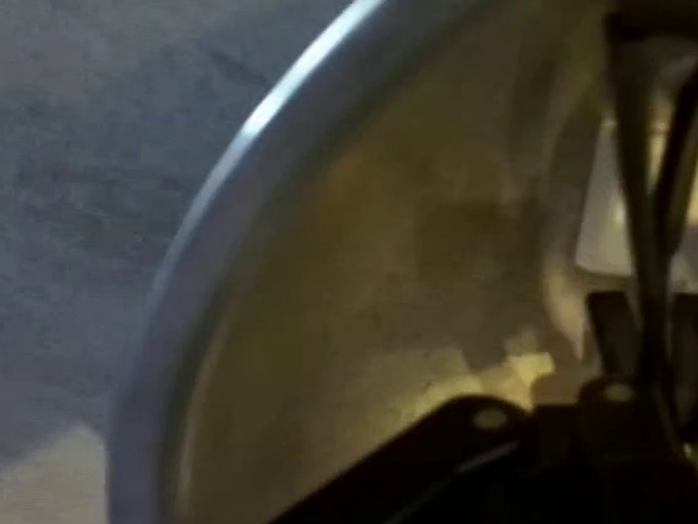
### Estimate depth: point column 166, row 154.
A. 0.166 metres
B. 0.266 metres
A

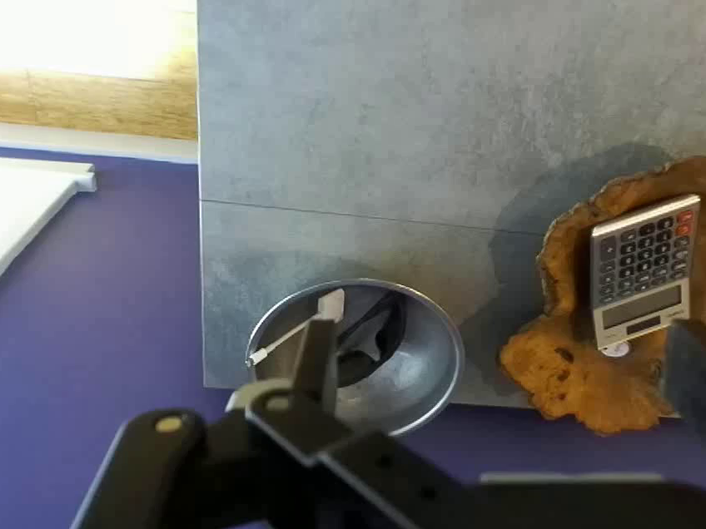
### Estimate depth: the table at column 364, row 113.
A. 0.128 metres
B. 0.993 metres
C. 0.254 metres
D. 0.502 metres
D

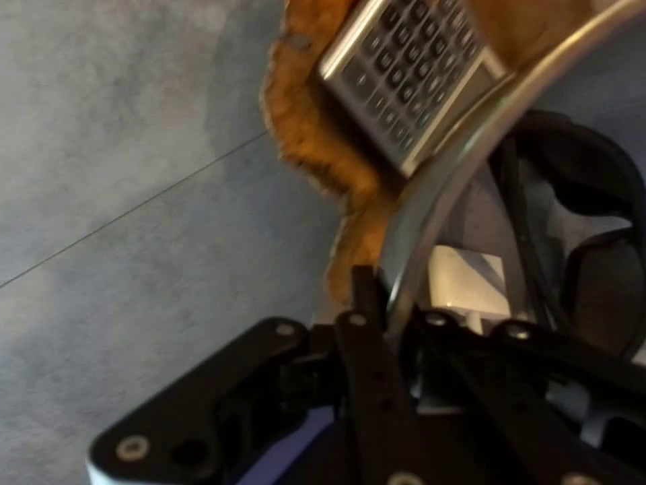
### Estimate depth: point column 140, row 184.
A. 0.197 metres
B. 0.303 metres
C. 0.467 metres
B

